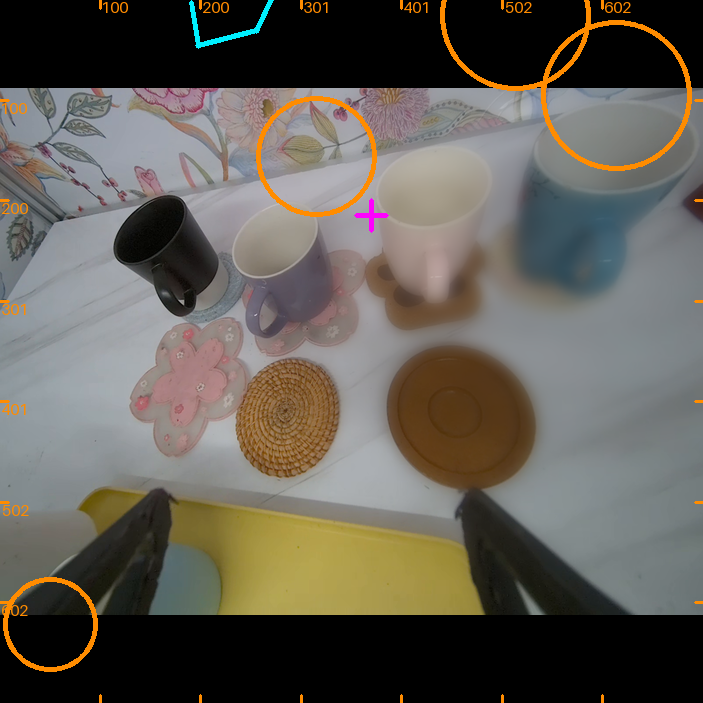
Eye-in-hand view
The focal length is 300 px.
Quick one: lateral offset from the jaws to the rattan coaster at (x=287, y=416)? Close to 21 millimeters to the left.
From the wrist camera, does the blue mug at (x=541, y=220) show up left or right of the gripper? That's right.
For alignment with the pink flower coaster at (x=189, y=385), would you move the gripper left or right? Left, that's it.
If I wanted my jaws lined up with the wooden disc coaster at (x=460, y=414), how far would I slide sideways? Roughly 125 millimeters to the right for the wooden disc coaster at (x=460, y=414).
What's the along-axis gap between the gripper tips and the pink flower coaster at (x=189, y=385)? 221 millimeters ahead.
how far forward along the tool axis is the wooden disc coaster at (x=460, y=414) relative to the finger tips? Close to 127 millimeters.
